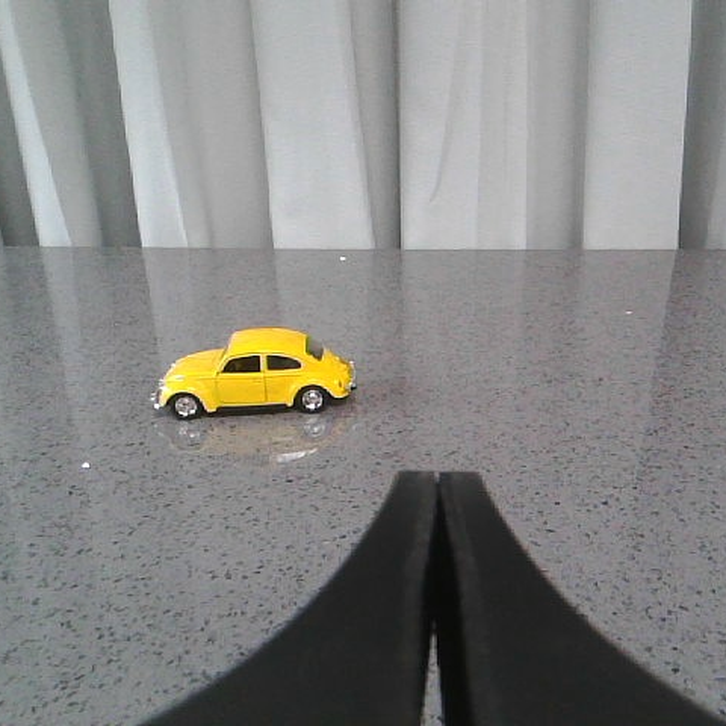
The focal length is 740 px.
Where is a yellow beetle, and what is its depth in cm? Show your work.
Location: (268, 366)
Endpoints: (165, 376), (353, 367)
Apparent span = √((353 - 165)² + (376 - 367)²) = 188 px
Real span ≈ 10.4 cm
Depth = focal length · real span / apparent span = 740 · 10.4 / 188 = 40.9 cm
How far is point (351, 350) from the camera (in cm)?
50.9
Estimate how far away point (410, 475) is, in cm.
10.9
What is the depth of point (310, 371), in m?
0.418
